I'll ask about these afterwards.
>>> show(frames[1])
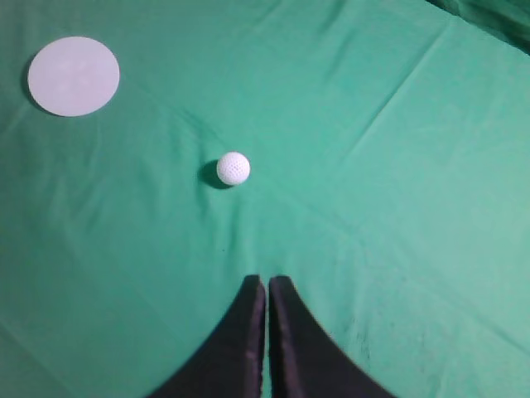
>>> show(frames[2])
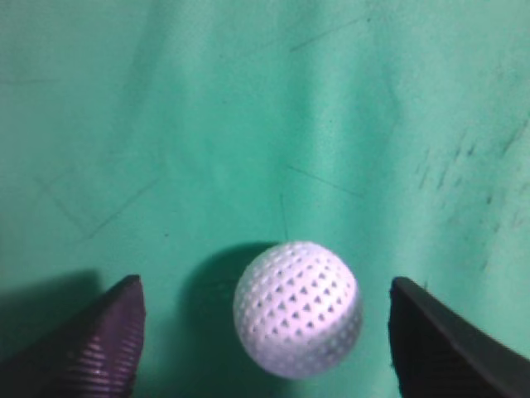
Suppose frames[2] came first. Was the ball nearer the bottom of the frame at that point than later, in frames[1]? yes
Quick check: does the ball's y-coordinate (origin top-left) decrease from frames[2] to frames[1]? yes
